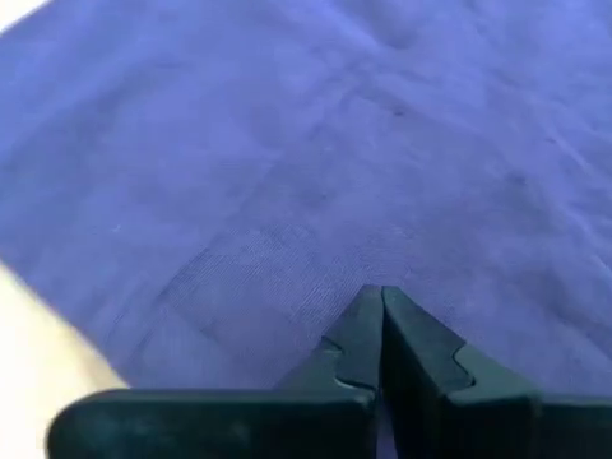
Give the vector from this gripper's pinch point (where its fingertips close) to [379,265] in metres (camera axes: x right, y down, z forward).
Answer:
(0.000, -0.009, 0.004)

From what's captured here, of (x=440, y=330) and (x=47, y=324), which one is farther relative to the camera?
(x=47, y=324)

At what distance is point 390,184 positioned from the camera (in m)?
0.119

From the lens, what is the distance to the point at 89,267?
118 millimetres

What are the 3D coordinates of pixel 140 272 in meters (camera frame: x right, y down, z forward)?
(-0.044, 0.012, 0.116)

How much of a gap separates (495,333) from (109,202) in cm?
11.2

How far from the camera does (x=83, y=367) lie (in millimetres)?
108

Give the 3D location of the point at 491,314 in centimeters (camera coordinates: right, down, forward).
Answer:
(4.9, 2.2, 10.5)

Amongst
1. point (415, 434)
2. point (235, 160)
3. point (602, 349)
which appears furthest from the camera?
point (235, 160)

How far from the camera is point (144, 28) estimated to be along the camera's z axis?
0.143 metres

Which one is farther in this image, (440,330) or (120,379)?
(120,379)

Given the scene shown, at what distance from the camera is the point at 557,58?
0.126 metres

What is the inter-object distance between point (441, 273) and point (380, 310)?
0.030m

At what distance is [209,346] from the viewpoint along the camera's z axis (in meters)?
0.108

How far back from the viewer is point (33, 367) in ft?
0.359

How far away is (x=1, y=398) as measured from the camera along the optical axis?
107mm

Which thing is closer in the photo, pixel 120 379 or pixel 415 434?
pixel 415 434

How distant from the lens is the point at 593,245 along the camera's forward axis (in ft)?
0.348

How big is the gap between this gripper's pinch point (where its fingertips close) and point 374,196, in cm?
3.0

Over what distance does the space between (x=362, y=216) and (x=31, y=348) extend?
0.304 feet

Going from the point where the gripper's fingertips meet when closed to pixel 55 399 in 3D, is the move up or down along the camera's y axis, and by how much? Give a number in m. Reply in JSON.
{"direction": "down", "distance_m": 0.023}

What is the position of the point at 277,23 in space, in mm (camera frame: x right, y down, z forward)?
(-9, -69, 139)

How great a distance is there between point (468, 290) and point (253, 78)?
0.092 m

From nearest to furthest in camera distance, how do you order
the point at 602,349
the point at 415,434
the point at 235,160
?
the point at 415,434
the point at 602,349
the point at 235,160

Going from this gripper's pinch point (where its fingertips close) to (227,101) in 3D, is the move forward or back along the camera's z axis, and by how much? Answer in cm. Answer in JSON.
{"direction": "forward", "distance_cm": 2.4}

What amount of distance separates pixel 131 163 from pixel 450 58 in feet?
0.342

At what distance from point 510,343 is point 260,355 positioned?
0.064 metres
